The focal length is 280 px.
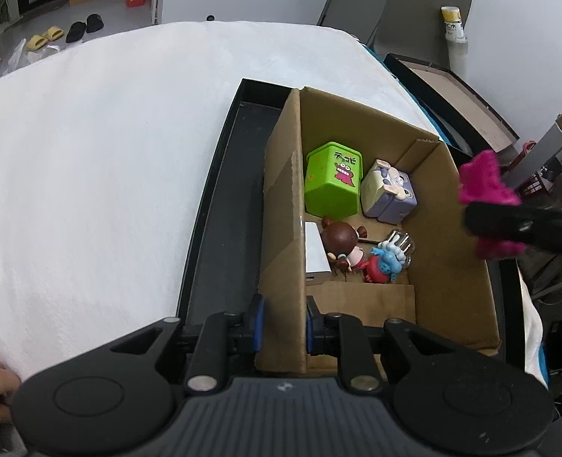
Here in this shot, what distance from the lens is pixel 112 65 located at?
1.036 ft

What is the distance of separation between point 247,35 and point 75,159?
38.3 centimetres

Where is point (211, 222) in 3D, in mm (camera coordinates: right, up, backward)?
(-61, 6, -238)

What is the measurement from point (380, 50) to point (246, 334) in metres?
0.840

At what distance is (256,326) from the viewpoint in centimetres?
10.4

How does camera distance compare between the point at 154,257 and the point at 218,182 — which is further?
the point at 218,182

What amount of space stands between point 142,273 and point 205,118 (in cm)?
19.3

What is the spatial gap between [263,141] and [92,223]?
0.200 metres

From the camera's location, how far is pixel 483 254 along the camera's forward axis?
0.128m

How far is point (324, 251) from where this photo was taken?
0.707 ft

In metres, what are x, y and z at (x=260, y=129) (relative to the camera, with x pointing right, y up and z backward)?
(-0.024, 0.115, -0.308)

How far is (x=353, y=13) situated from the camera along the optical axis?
110.3cm

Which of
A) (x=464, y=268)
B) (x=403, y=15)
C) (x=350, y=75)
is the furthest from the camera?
(x=403, y=15)

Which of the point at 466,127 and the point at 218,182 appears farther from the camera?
the point at 466,127

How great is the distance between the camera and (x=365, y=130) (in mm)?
238

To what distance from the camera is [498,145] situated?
55.7cm

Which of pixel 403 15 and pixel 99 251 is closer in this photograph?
pixel 99 251

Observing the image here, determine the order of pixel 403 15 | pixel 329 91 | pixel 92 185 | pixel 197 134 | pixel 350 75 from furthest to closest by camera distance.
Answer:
1. pixel 403 15
2. pixel 350 75
3. pixel 329 91
4. pixel 197 134
5. pixel 92 185

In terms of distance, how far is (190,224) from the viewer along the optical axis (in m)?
0.236

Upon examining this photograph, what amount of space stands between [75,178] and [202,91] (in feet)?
0.641

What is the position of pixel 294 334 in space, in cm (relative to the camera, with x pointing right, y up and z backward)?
(0.6, -4.8, -11.8)

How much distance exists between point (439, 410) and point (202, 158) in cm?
28.1

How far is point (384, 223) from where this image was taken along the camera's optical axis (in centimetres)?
27.8
